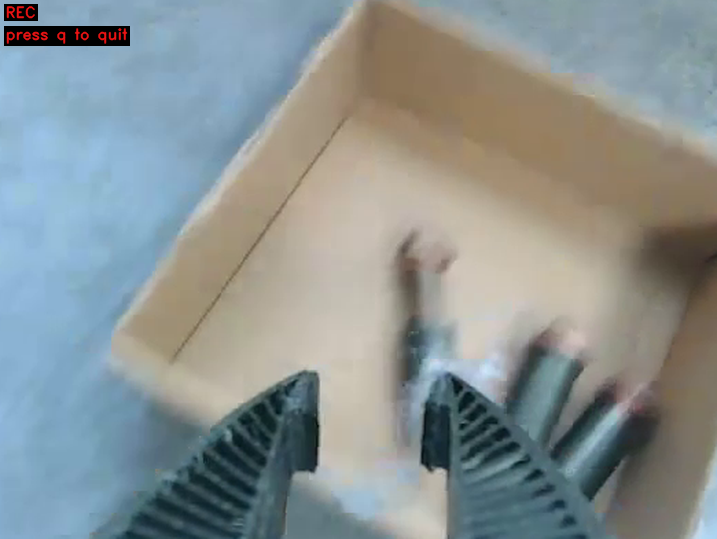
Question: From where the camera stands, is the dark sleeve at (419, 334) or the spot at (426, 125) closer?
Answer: The dark sleeve at (419, 334).

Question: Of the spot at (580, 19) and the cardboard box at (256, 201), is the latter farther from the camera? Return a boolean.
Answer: False

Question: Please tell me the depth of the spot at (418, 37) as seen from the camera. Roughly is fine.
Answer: 215 mm.

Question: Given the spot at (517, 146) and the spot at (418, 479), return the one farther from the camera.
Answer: The spot at (517, 146) is further.

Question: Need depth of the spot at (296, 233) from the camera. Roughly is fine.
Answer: It's 221 mm away.

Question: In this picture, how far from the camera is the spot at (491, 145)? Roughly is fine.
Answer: Maybe 239 mm.

